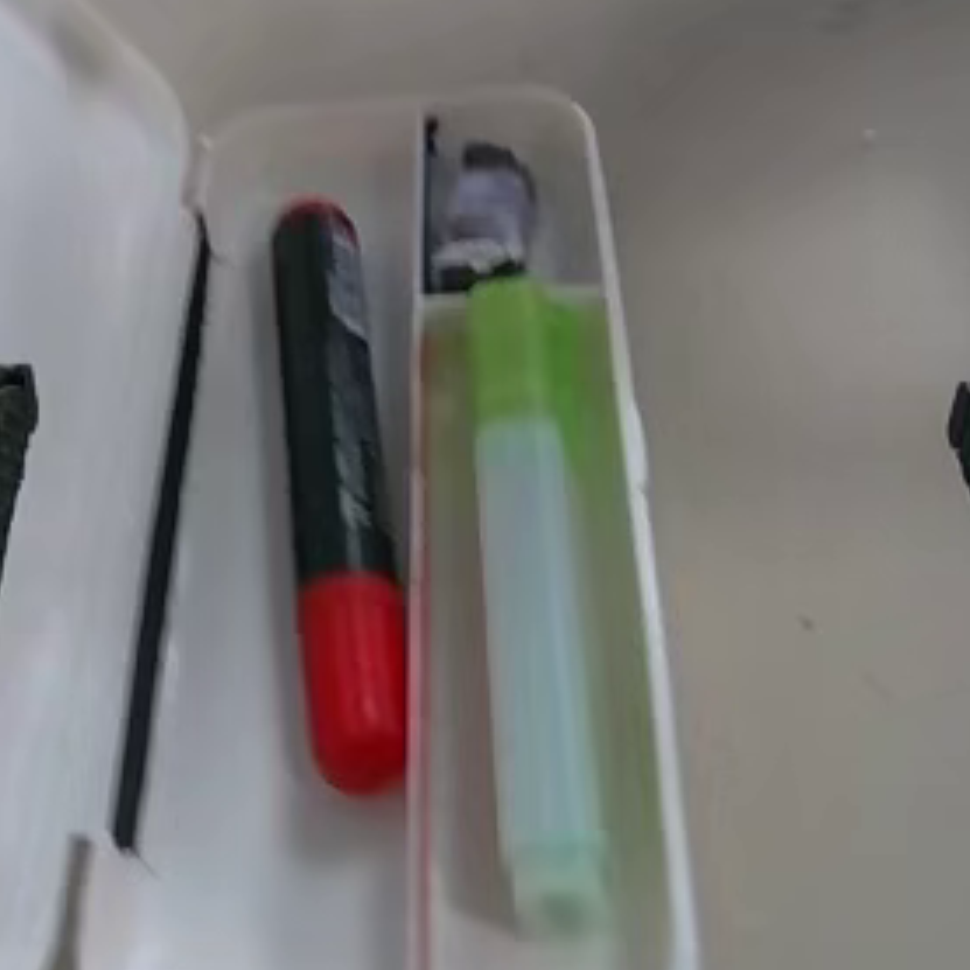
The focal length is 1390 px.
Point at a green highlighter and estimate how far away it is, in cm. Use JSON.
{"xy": [516, 327], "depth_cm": 26.4}
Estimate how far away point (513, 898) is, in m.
0.20
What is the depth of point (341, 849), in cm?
20.9
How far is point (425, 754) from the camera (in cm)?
21.5
